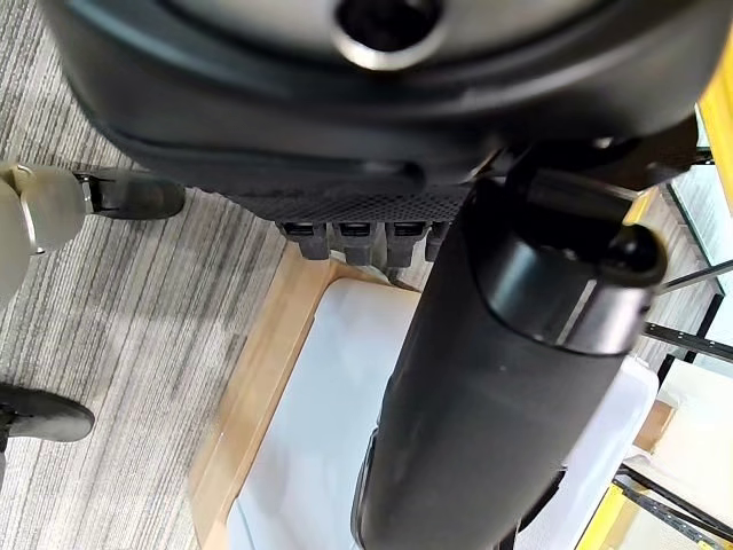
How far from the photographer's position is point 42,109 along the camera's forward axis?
1.393 feet

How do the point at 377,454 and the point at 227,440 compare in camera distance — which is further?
the point at 227,440

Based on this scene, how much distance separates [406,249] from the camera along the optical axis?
148 millimetres

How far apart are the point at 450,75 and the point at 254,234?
1.906 feet

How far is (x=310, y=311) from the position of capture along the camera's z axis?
516 millimetres

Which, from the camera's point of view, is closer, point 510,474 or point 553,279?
point 553,279

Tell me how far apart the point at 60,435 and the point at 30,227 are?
0.41 m

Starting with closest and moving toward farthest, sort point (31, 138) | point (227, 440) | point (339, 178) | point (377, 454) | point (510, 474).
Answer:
point (339, 178)
point (510, 474)
point (377, 454)
point (31, 138)
point (227, 440)

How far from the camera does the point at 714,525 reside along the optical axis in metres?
1.26

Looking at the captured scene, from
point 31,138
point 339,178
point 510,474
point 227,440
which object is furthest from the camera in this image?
point 227,440

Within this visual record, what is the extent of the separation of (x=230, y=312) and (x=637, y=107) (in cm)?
62.7

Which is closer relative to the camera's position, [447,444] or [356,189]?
[356,189]

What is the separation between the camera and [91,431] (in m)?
0.55

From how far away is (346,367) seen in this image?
42.6cm

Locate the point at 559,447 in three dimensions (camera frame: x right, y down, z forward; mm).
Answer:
(42, 38, 82)

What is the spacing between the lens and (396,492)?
0.10 metres

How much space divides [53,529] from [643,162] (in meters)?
0.88

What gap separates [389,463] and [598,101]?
9.9 cm

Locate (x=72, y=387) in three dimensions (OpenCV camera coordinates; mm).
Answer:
(-467, 151, 521)

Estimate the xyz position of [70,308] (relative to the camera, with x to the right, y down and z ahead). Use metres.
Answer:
(-0.444, 0.030, 0.493)

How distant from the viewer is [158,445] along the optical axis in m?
0.60

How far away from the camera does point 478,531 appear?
3.91 inches
